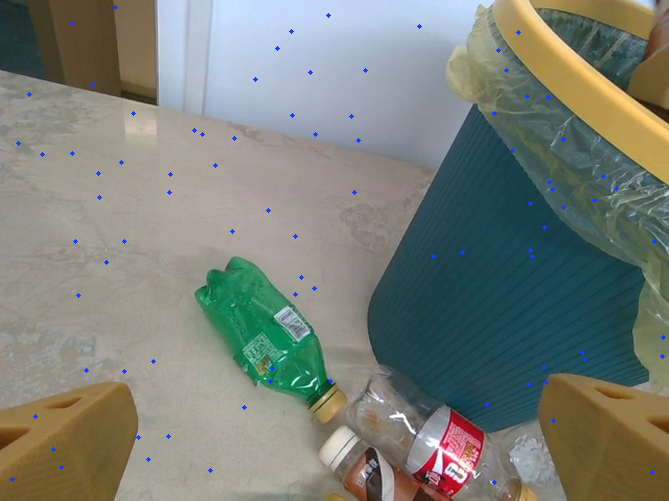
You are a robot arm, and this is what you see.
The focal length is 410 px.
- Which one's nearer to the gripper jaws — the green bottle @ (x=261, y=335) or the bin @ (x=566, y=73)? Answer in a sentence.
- The bin is nearest.
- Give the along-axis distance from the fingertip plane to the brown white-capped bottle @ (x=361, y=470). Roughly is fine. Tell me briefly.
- 127 millimeters.
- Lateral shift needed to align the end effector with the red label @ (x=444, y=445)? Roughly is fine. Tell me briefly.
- Maybe 84 millimeters right.
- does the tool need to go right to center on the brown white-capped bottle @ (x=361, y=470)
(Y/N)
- Y.
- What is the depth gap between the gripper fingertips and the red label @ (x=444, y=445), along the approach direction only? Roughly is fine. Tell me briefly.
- The red label @ (x=444, y=445): 140 millimeters.
